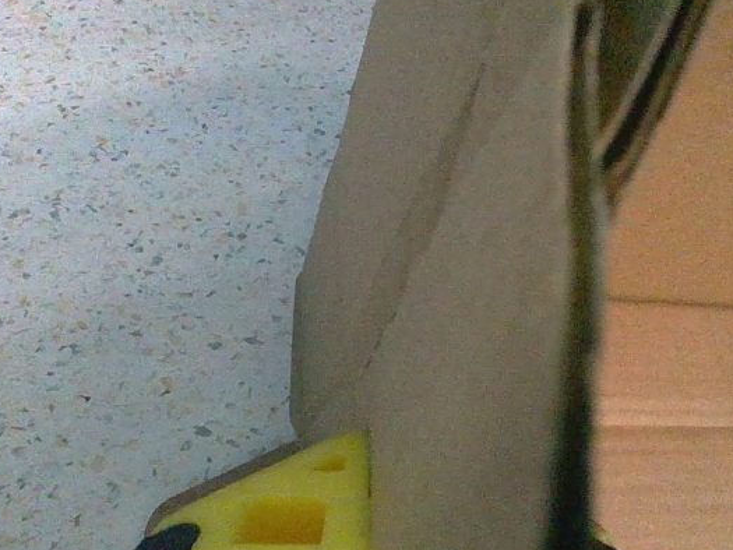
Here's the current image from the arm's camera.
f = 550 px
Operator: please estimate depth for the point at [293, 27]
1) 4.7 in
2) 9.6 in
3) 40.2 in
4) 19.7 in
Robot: 2
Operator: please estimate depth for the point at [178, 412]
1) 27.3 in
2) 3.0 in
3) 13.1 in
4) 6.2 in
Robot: 4
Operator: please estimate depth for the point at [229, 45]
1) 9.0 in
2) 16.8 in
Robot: 1
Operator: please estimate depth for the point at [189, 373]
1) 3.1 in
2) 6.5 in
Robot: 2
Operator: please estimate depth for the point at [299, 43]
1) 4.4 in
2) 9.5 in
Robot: 2
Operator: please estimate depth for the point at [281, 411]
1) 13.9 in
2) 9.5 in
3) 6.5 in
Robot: 3
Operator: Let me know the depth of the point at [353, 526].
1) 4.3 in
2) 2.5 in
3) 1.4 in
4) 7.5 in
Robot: 2
